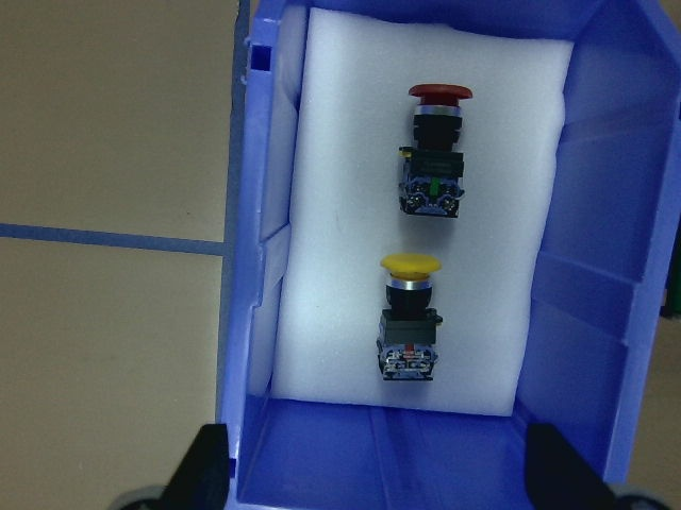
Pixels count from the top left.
Find the distance between the yellow cap and the camera. Report lengths in metres. Roughly is fine. Tell me briefly.

0.30 metres.

Would the tool's pointing direction hit within 0.03 metres of the yellow cap? True or false?

False.

